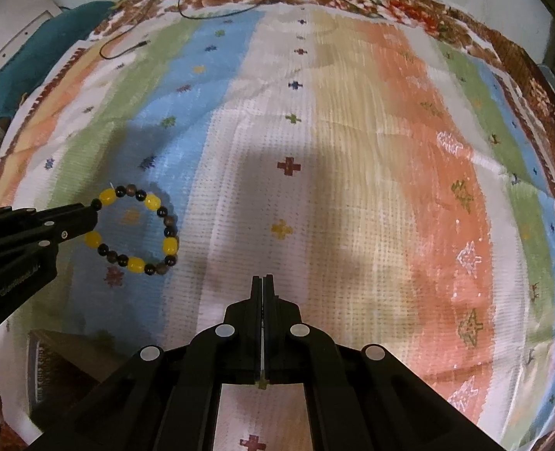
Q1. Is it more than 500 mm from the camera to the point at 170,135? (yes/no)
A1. No

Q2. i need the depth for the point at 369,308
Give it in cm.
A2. Depth: 16.2 cm.

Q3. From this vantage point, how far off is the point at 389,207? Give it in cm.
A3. Its depth is about 19.0 cm.

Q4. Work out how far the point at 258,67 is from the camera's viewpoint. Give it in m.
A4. Estimated at 0.267 m.

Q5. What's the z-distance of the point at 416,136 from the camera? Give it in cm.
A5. Roughly 21.9 cm from the viewpoint.

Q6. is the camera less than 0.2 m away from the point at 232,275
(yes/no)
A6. Yes

